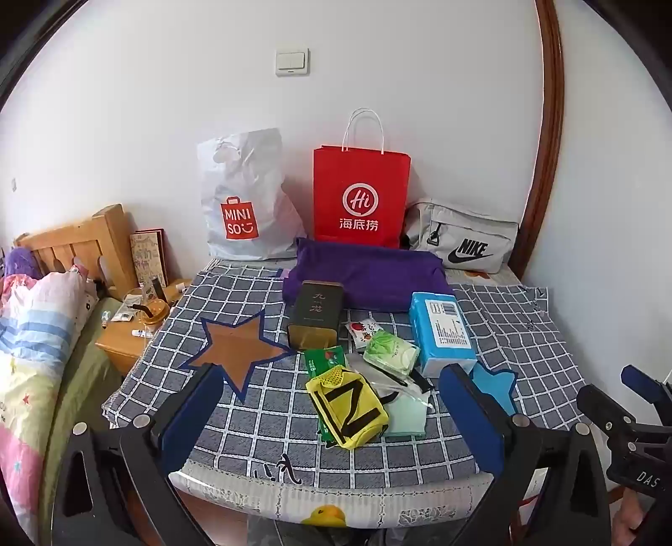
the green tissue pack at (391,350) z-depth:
0.38 meters
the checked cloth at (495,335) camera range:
0.45 meters
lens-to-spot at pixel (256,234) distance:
0.56 meters
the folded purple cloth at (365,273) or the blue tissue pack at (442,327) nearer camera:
The blue tissue pack
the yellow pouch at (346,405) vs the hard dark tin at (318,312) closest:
The yellow pouch
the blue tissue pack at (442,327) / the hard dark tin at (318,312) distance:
0.21 meters
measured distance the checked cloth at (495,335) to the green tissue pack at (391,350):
0.26 meters
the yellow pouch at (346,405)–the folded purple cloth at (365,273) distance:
0.37 meters
